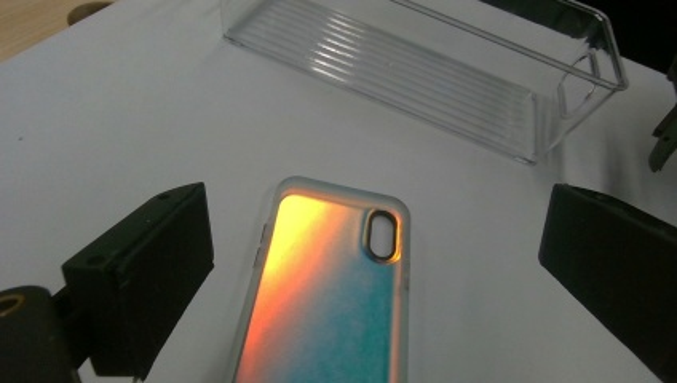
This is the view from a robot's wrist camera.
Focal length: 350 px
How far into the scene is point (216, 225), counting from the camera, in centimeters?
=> ~17.5 centimeters
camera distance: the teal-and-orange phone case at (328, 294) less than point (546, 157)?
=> yes
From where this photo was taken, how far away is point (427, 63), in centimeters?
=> ~28.7 centimeters
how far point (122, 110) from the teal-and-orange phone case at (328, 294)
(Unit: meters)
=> ~0.159 meters
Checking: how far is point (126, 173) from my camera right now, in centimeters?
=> ~18.0 centimeters
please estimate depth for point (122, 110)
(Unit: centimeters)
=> ~20.1 centimeters
